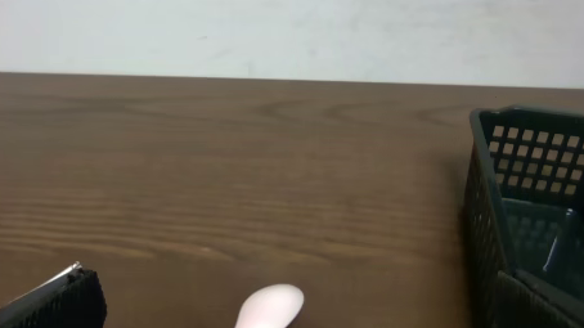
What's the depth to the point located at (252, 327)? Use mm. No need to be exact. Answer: 269 millimetres.
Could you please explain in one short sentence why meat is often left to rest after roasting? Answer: Resting helps the meat keep its juices when it is cut.
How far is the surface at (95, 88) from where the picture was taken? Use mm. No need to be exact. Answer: 566 millimetres.
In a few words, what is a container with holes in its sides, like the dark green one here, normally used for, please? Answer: Holding or storing small items
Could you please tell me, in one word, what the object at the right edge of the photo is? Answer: Basket
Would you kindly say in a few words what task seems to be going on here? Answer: Possibly putting tabletop items into a container
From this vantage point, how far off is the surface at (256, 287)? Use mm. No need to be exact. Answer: 302 millimetres.
